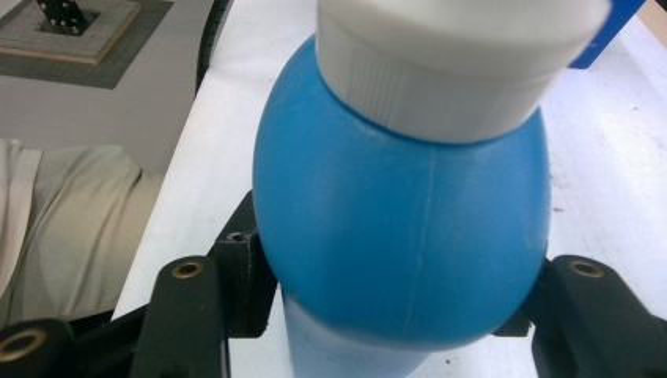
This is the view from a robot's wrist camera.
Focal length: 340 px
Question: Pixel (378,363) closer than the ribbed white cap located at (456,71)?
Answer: no

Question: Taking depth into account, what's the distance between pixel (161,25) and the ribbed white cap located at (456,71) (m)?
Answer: 1.599 metres

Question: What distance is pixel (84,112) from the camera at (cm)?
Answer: 106.2 centimetres

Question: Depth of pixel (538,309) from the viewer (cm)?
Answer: 7.3 centimetres

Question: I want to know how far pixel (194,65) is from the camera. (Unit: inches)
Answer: 48.1 inches

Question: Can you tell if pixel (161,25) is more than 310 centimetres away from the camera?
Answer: no

